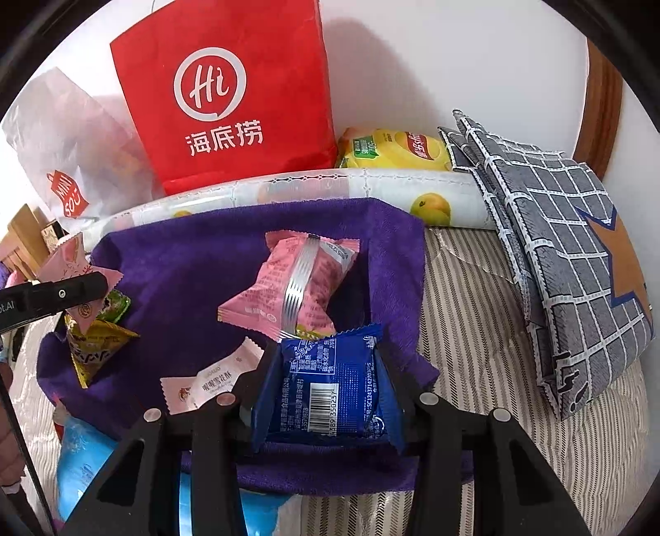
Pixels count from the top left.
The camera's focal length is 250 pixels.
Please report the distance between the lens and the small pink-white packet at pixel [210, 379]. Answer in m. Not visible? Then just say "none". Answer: It's 0.127 m away.
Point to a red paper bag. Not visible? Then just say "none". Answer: [227, 95]
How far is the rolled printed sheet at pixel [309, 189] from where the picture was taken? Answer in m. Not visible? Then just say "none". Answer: Roughly 0.214 m.
